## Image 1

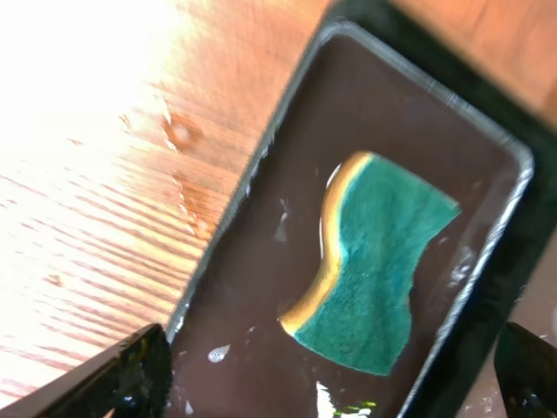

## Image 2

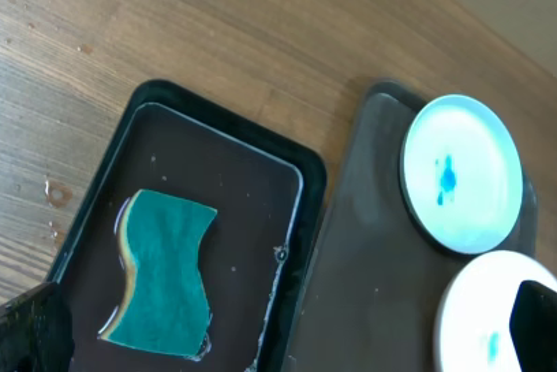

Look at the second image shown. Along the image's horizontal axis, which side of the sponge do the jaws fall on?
Right

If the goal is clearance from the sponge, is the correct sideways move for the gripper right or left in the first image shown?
Left

